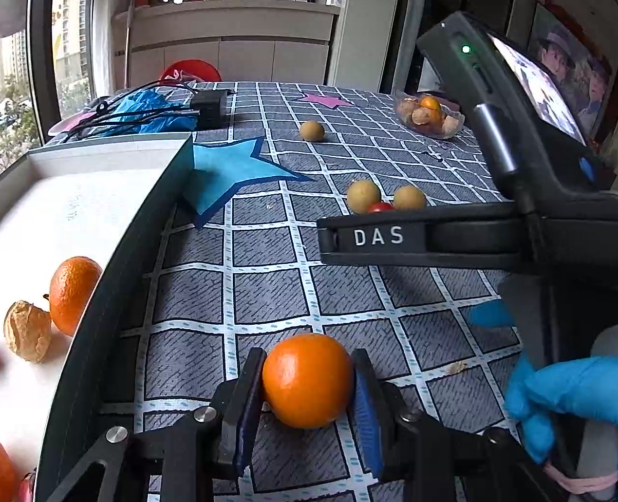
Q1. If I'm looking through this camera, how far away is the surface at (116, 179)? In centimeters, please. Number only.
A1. 22.2

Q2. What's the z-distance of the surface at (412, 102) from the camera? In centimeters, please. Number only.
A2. 41.5

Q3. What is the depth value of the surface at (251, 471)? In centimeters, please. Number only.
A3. 8.8

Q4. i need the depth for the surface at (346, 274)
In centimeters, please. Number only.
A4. 17.2

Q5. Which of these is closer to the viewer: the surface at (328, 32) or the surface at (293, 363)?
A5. surface at (293, 363)

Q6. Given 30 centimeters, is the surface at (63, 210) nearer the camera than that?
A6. yes

